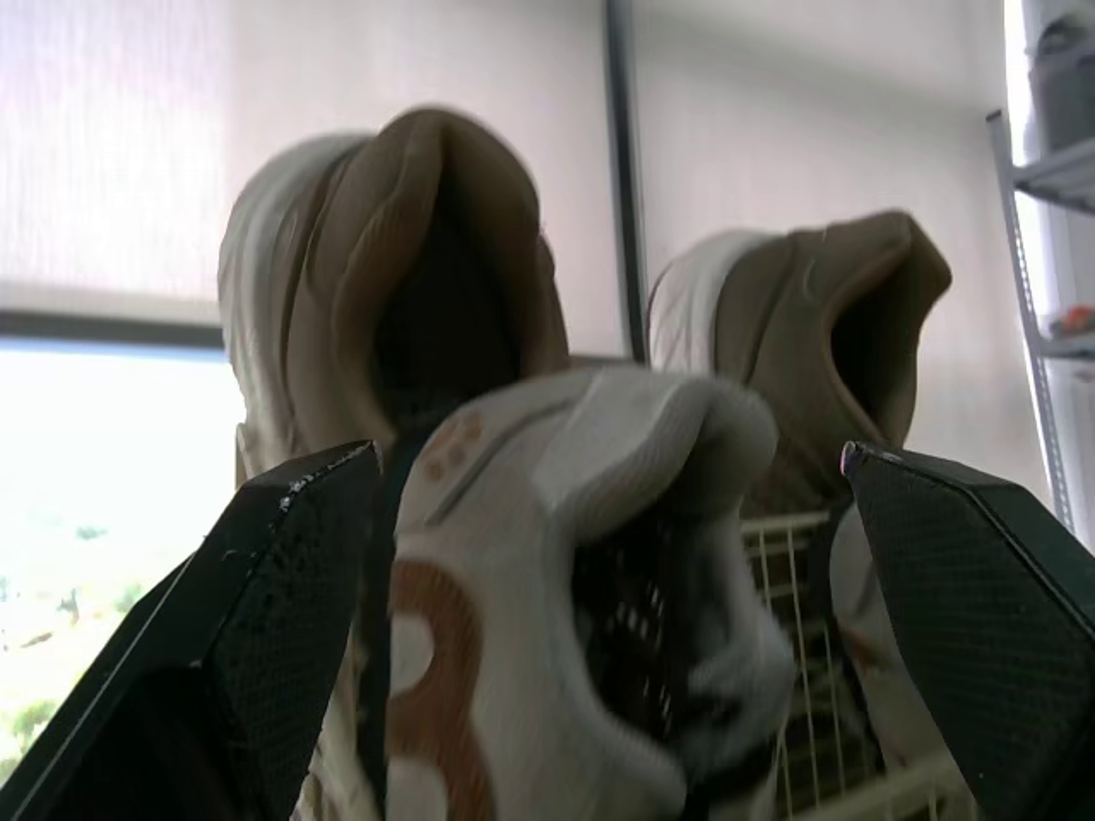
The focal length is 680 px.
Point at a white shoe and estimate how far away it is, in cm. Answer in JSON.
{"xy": [587, 486], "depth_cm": 9.1}
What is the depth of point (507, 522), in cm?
9.4
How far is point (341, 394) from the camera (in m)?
0.150
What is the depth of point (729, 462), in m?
0.103
